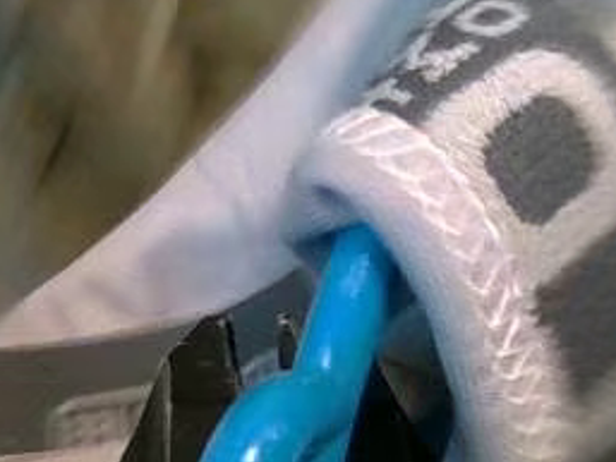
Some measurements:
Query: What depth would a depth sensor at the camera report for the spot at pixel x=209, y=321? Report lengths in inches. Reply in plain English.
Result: From the viewpoint of this photo, the spot at pixel x=209, y=321 is 3.5 inches away.
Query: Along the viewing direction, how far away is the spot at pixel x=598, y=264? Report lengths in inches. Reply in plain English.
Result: Measured from the camera, the spot at pixel x=598, y=264 is 3.8 inches away.
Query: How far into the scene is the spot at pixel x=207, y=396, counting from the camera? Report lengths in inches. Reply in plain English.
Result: Along the camera's viewing axis, the spot at pixel x=207, y=396 is 3.2 inches out.
